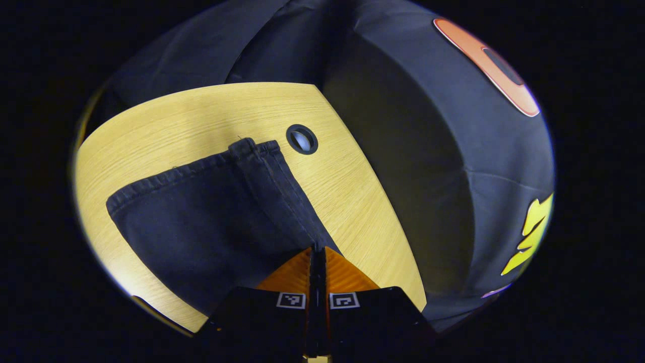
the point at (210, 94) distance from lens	14 cm.
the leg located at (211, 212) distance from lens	11 cm.
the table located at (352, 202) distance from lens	24 cm.
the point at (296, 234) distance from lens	15 cm.
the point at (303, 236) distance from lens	15 cm.
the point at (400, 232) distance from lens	31 cm.
